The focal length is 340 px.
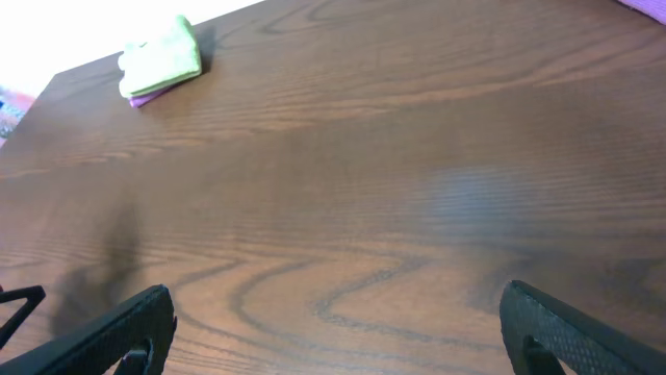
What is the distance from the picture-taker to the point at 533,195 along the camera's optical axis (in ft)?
0.948

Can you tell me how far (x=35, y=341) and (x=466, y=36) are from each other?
0.663 metres

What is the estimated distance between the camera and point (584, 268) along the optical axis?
9.81 inches

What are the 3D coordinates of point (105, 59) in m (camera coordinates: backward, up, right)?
(-0.833, 0.314, -0.559)

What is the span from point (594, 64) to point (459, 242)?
0.227m

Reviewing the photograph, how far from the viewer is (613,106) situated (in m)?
0.300

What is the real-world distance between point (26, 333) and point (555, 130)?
66.9 cm

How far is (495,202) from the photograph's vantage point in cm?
29.8

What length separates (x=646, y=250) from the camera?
0.241 metres

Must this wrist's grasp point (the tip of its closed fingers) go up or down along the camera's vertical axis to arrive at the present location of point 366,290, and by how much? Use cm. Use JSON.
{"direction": "down", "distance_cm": 5.8}

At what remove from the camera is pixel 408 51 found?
0.435m

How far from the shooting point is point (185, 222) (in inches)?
16.99

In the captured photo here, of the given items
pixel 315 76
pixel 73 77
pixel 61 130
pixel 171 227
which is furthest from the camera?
pixel 73 77

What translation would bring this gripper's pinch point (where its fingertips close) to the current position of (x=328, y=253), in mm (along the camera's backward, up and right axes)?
(-240, -32, -1)

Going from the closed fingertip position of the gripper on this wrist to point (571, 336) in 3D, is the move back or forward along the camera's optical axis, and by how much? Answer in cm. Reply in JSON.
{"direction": "back", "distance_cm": 2.7}

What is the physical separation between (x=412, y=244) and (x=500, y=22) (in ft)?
0.968

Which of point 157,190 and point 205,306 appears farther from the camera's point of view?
point 157,190

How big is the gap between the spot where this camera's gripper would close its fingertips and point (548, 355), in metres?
0.052

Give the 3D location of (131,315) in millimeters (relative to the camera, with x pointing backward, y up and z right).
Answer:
(-79, -30, -47)

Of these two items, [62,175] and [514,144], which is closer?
[514,144]

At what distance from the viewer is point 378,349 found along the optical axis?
0.900 ft

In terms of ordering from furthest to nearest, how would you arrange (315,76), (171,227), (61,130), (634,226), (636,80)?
(61,130) > (315,76) > (171,227) > (636,80) > (634,226)

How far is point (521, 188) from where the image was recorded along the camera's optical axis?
11.64 inches

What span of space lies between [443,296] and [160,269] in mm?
327

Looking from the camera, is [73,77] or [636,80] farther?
[73,77]

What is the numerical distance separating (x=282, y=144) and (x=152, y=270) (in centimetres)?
22.3

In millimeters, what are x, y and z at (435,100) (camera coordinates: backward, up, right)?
(-379, 96, 119)
